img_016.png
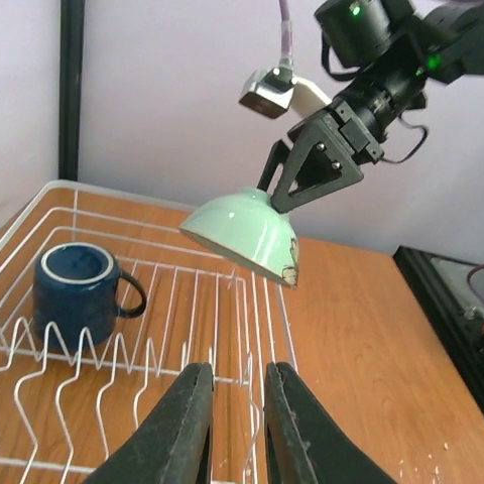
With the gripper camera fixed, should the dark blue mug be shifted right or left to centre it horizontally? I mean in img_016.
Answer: right
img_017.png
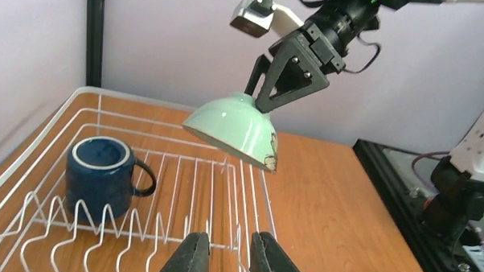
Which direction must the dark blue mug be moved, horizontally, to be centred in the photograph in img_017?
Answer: right
